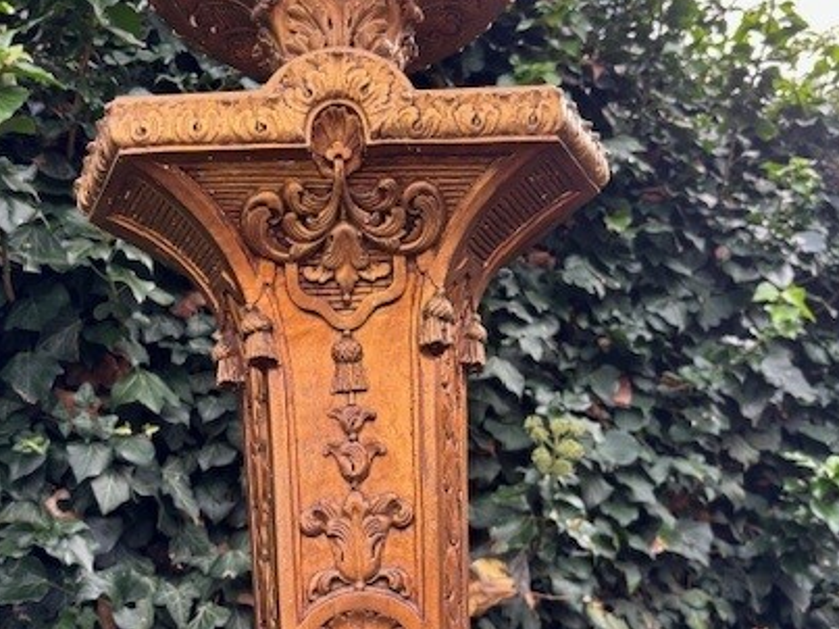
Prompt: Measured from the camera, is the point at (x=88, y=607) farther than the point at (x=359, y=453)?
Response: Yes

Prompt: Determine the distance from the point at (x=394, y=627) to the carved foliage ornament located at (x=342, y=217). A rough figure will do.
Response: About 29cm

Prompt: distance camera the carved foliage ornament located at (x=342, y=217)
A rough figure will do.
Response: About 91cm

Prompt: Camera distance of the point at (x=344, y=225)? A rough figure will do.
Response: About 91cm

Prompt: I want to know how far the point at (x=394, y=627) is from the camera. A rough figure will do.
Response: About 91cm

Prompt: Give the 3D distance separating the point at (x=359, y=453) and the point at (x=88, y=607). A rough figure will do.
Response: About 54cm

